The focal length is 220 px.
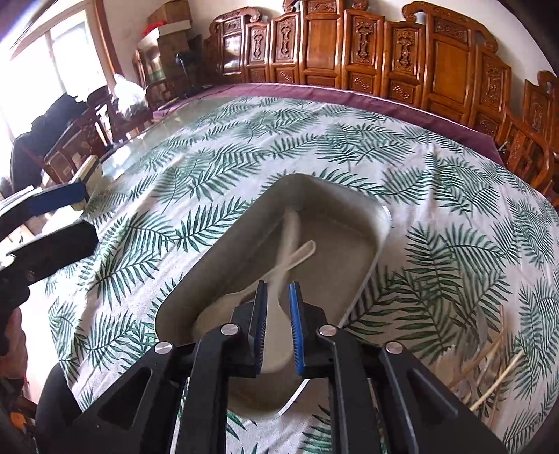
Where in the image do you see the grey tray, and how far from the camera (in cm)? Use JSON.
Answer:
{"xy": [370, 224], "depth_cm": 20.2}

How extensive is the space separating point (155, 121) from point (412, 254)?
1641 mm

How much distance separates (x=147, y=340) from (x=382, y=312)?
241 mm

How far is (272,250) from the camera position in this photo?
230 mm

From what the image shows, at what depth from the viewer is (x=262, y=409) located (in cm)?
13.5

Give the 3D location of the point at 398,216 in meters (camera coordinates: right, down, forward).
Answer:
(0.150, -0.024, 0.239)

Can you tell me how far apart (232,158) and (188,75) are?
1469 millimetres

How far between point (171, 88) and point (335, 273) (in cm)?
174.8

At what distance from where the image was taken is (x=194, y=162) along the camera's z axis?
373 mm

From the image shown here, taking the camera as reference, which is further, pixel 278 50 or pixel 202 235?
pixel 278 50

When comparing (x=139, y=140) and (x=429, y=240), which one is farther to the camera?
(x=139, y=140)

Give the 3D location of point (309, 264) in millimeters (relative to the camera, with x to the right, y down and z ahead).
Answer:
(31, 29, 214)

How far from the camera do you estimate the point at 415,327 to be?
15.9 centimetres

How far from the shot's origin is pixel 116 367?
158 mm

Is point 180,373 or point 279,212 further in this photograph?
point 279,212

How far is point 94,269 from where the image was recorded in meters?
0.238

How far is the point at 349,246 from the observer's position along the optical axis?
0.218 metres

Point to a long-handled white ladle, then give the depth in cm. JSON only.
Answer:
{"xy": [276, 335], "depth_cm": 17.2}

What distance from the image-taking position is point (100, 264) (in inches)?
9.48
